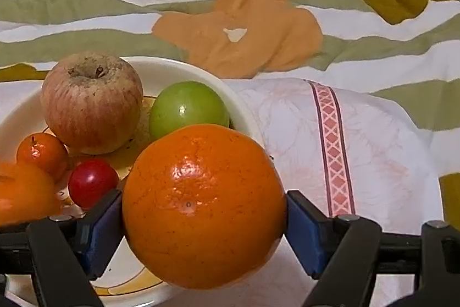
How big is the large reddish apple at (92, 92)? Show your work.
Real span ≈ 6.8 cm
Edges: (82, 153), (99, 53)
Apparent span = √((99 - 82)² + (153 - 53)²) = 101 px
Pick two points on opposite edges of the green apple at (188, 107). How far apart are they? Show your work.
Real span ≈ 4.7 cm
Edges: (150, 114), (222, 101)
Apparent span = √((222 - 150)² + (114 - 101)²) = 73 px
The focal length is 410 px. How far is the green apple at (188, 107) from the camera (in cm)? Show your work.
Distance = focal length × real span / apparent span = 410 × 4.7 / 73 = 26.4 cm
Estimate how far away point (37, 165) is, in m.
0.260
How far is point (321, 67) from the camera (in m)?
0.602
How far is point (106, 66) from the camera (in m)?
0.267
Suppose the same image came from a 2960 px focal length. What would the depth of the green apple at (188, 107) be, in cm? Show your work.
Distance = focal length × real span / apparent span = 2960 × 4.7 / 73 = 190.6 cm
